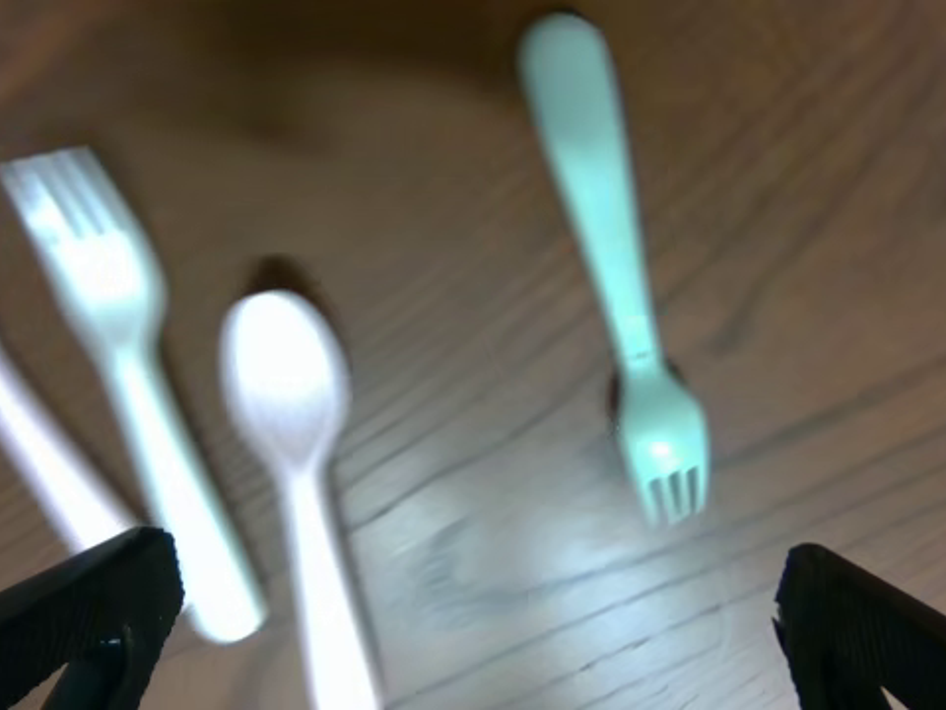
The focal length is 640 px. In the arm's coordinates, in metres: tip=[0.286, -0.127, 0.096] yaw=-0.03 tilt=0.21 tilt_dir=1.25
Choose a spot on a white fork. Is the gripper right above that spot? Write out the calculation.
White fork: pixel (87, 235)
Spot straight below the gripper: (453, 388)
Gap right in the image ≈ -0.104 m
Gap up in the image ≈ 0.047 m
Image right, in the arm's axes = (cos(yaw), sin(yaw)) = (cos(-0.03), sin(-0.03)) = (1.000, -0.030)
Image up, in the arm's axes = (-sin(yaw), cos(yaw)) = (0.030, 1.000)
Move = gap right * image right + gap up * image up = -0.104 * (1.000, -0.030) + 0.047 * (0.030, 1.000) = (-0.103, 0.050) m
Target = tip + move = (0.286, -0.127) + (-0.103, 0.050) = (0.183, -0.077) m
Distance to move = sqrt((-0.103)^2 + 0.050^2) = 0.114 m
Lined up (within 0.02 m)? 0.114 >= 0.02, so no
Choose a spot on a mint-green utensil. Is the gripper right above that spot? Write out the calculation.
Mint-green utensil: pixel (568, 70)
Spot straight below the gripper: (453, 388)
Gap right in the image ≈ 0.031 m
Gap up in the image ≈ 0.092 m
Image right, in the arm's axes = (cos(yaw), sin(yaw)) = (cos(-0.03), sin(-0.03)) = (1.000, -0.030)
Image up, in the arm's axes = (-sin(yaw), cos(yaw)) = (0.030, 1.000)
Move = gap right * image right + gap up * image up = 0.031 * (1.000, -0.030) + 0.092 * (0.030, 1.000) = (0.034, 0.091) m
Target = tip + move = (0.286, -0.127) + (0.034, 0.091) = (0.320, -0.036) m
Distance to move = sqrt(0.034^2 + 0.091^2) = 0.097 m
Lined up (within 0.02 m)? 0.097 >= 0.02, so no
